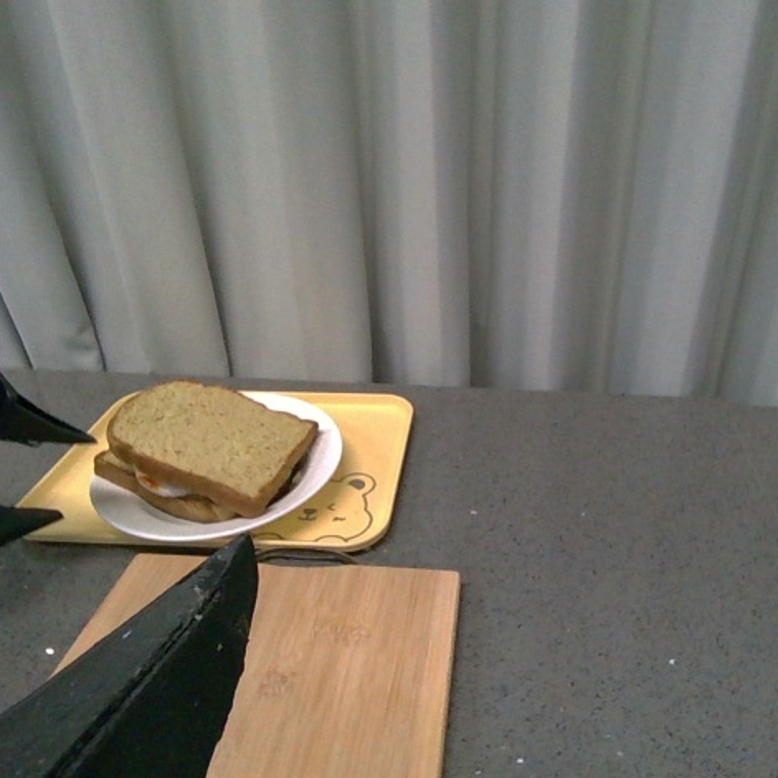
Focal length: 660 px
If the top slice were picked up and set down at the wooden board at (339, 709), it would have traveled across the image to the right.
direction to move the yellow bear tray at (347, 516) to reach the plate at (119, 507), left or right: left
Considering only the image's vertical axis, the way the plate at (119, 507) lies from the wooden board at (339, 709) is up.
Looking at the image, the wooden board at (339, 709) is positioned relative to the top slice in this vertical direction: down.
